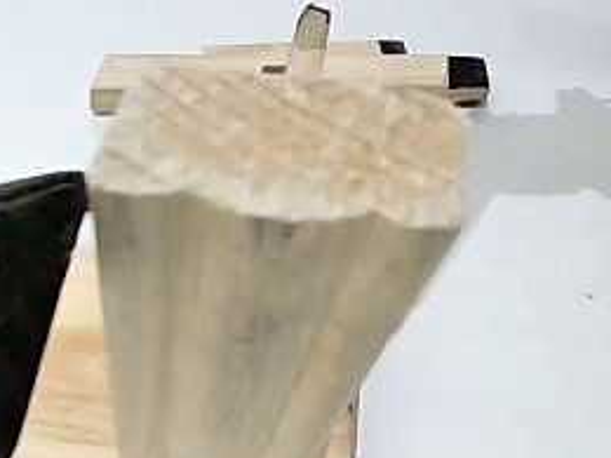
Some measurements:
Please tell me the depth of the surface at (149, 240) as seen from the camera. ~0.103 m
Please tell me the depth of the surface at (200, 88) as seen from the camera. ~0.108 m
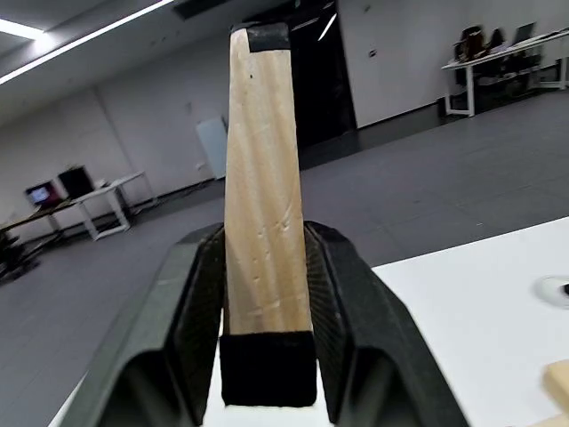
Please tell me the depth of the surface at (267, 178) as seen from the camera. ~0.094 m
Please tell me the depth of the surface at (548, 243) as seen from the camera. ~0.416 m
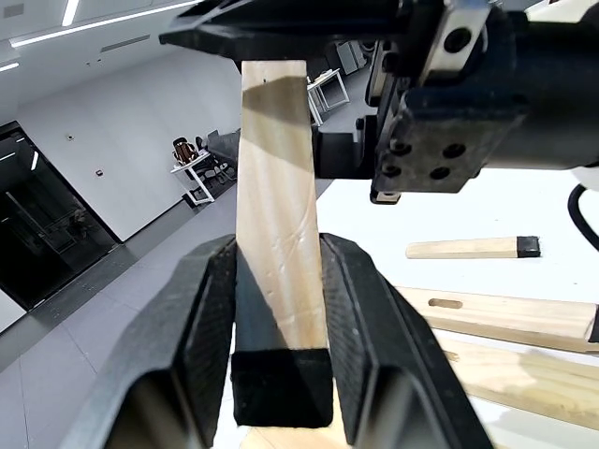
Please tell me the depth of the surface at (546, 105) as seen from the camera. ~0.107 m
Please tell me the depth of the surface at (580, 78) as seen from the camera. ~0.103 m
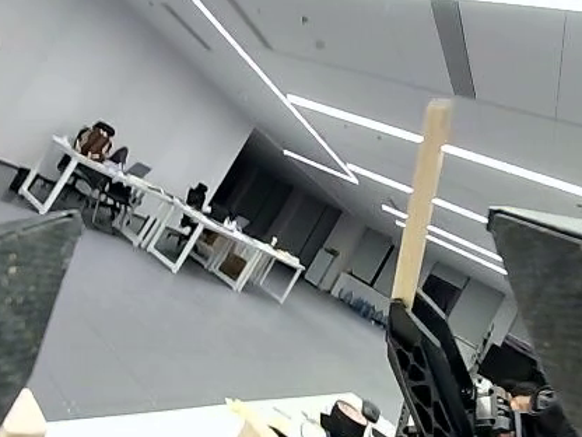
Please tell me the depth of the surface at (574, 240) as seen from the camera. ~0.065 m
Please tell me the depth of the surface at (46, 280) as seen from the camera. ~0.084 m
